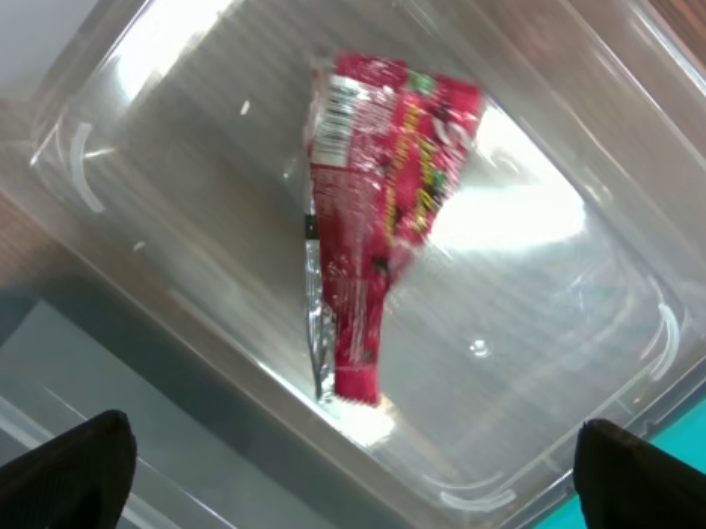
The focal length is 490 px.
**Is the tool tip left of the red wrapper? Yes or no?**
Yes

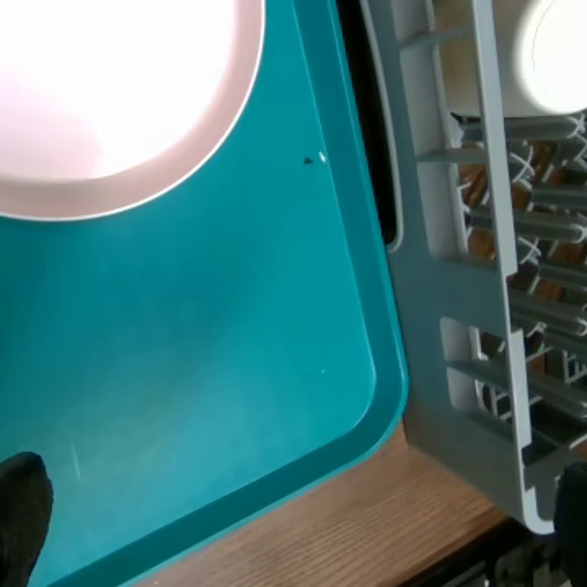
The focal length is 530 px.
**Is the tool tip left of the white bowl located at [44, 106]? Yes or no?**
No

